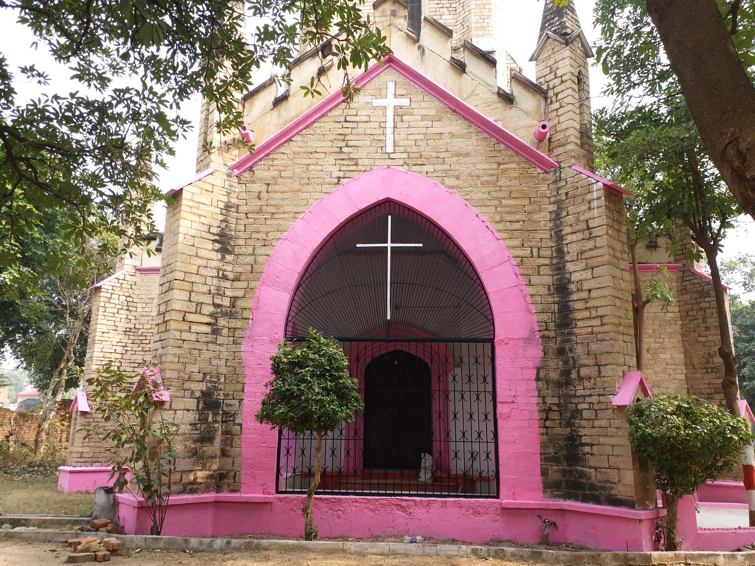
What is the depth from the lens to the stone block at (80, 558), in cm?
528.9
